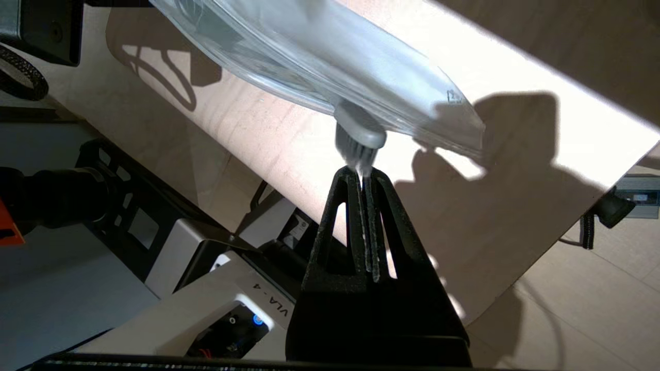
**Question:** The point at (625, 268) further away than the point at (477, 101)?
**Answer:** yep

**Question:** What's the z-distance of the point at (588, 239) from the camera? (in inches) Number only.
**Answer:** 32.8

**Question:** Give the depth of the point at (543, 211) relative to the camera. (in inches) Number only.
**Answer:** 8.9

**Question:** How far does the point at (99, 303) lie from the point of view of this shot? (in inches) Number only.
**Answer:** 43.5

**Question:** Which object lies further away from the lens, the point at (528, 344) or the point at (640, 227)?
**Answer:** point at (528, 344)

